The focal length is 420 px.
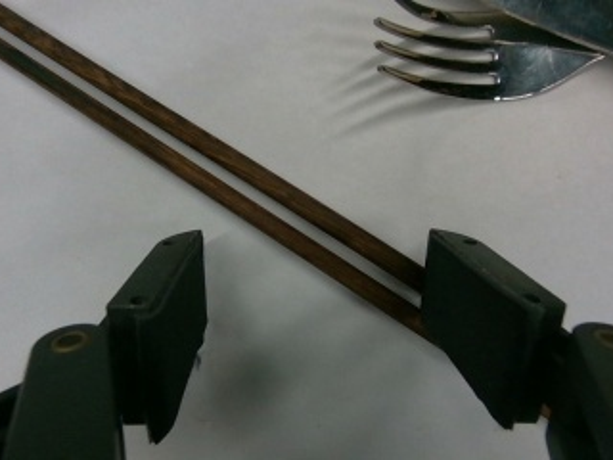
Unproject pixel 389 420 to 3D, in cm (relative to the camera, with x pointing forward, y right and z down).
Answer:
(11.6, 2.3, 5.3)

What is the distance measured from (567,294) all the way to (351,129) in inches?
3.04

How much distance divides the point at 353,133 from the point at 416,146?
0.059ft

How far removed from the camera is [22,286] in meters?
0.106

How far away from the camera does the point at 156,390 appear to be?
0.062m

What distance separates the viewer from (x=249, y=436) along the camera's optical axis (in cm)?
11.2

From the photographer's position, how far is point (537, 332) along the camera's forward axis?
0.064 metres

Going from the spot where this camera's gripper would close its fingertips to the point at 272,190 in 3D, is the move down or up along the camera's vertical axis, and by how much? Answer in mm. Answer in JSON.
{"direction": "up", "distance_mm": 18}

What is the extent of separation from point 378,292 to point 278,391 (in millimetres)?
38

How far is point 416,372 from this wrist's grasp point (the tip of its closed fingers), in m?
0.042

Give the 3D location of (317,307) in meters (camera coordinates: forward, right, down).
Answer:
(0.114, 0.003, 0.021)

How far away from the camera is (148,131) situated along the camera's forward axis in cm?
11.1

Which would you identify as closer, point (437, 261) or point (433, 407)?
point (437, 261)

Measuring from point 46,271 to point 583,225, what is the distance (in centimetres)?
15.0

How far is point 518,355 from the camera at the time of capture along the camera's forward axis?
0.067 metres

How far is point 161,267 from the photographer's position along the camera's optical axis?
0.241ft

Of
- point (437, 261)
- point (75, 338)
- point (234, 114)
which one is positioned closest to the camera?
point (75, 338)

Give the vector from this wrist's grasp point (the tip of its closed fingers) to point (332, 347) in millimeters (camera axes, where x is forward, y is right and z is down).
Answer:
(1, 4, 25)

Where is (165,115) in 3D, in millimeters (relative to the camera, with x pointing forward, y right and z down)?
(111, -38, -31)

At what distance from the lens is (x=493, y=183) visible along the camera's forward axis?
120 millimetres

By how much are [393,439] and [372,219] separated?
0.201ft

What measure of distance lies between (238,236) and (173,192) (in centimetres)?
2.1

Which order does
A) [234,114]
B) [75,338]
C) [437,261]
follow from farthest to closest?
[234,114]
[437,261]
[75,338]

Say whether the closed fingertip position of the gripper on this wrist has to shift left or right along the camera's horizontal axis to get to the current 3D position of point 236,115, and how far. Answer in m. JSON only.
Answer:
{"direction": "left", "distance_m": 0.022}

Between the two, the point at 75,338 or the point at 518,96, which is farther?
the point at 518,96

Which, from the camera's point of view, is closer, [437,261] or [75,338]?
[75,338]

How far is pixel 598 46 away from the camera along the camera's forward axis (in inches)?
4.53
